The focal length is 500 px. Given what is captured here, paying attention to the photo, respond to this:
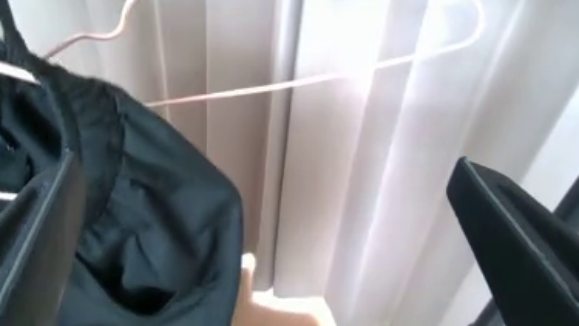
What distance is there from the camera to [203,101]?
3.728 ft

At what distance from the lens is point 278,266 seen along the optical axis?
1411 millimetres

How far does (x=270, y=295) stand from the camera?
56.28 inches

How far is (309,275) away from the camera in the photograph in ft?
4.482

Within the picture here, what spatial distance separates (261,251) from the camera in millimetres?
1385

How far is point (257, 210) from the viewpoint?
1.285 meters

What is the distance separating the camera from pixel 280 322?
53.89 inches

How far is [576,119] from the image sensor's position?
705 mm
